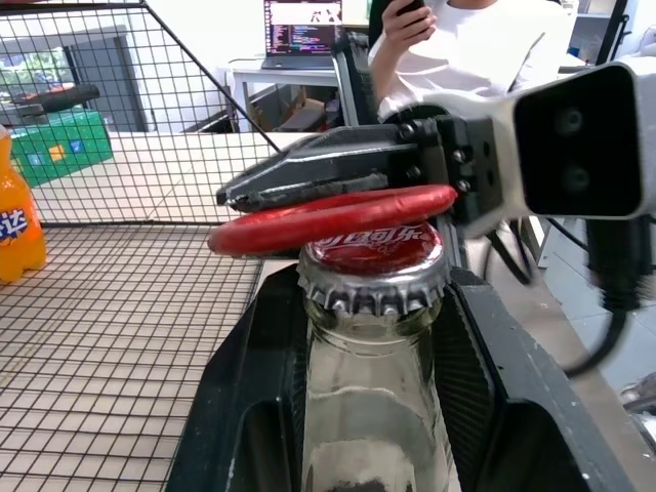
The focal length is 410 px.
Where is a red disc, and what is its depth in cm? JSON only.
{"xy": [277, 230], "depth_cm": 6.3}
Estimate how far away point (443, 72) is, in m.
0.91
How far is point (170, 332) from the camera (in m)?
0.29
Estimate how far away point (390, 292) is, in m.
0.07
